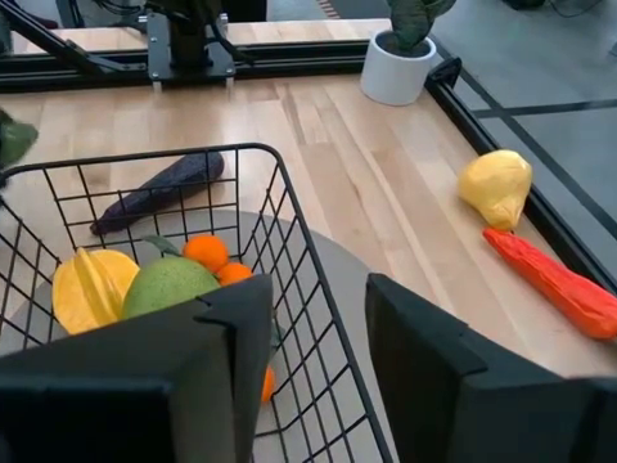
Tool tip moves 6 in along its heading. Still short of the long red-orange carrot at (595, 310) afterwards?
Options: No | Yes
Yes
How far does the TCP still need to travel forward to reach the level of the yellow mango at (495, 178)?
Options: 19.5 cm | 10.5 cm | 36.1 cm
36.1 cm
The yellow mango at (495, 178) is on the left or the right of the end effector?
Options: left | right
right
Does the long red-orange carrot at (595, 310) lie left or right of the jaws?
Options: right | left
right
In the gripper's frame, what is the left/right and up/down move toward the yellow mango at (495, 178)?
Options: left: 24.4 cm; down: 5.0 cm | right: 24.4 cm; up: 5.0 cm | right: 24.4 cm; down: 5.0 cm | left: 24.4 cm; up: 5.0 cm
right: 24.4 cm; down: 5.0 cm
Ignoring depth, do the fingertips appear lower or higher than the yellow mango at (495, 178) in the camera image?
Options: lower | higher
lower
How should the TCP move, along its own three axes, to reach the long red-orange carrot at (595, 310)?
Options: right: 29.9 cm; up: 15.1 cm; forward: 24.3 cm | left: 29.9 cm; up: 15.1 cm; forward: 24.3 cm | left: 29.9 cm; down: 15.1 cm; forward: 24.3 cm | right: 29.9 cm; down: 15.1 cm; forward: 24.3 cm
right: 29.9 cm; down: 15.1 cm; forward: 24.3 cm
